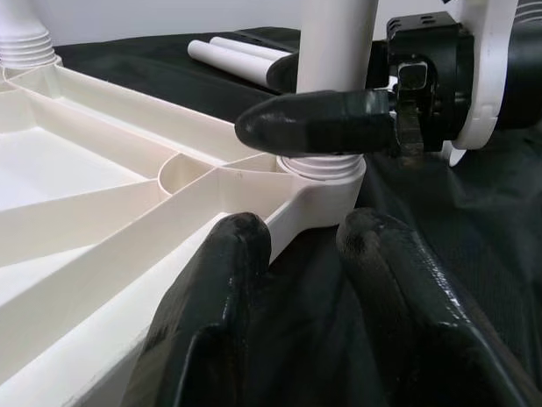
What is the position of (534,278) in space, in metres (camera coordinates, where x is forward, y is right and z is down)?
(0.193, 0.144, 0.041)

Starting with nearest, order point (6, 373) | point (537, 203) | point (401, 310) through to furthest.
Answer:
point (401, 310)
point (6, 373)
point (537, 203)

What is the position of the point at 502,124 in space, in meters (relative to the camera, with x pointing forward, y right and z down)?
(0.150, 0.098, -0.034)

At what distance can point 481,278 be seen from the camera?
19.1 centimetres

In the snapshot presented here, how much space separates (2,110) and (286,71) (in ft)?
0.759

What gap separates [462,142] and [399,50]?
1.88 inches

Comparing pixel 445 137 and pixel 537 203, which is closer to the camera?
pixel 445 137

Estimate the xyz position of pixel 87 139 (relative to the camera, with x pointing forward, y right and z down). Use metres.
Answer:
(0.267, -0.138, -0.048)

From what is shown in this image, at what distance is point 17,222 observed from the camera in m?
0.169

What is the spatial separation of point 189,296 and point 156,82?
0.366 meters

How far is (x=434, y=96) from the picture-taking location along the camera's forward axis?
14.1cm

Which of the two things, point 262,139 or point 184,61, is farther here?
point 184,61

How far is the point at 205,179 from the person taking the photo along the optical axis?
0.187 m

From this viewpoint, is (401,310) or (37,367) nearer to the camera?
(401,310)

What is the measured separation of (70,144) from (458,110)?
26.9 cm

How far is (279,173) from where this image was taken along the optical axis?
193 mm

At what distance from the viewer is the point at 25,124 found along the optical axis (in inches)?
11.62

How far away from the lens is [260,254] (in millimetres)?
88

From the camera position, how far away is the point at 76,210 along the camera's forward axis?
182 millimetres

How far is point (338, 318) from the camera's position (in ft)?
0.540

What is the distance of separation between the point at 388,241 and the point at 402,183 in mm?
204

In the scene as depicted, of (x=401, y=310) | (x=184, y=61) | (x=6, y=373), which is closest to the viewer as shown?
(x=401, y=310)
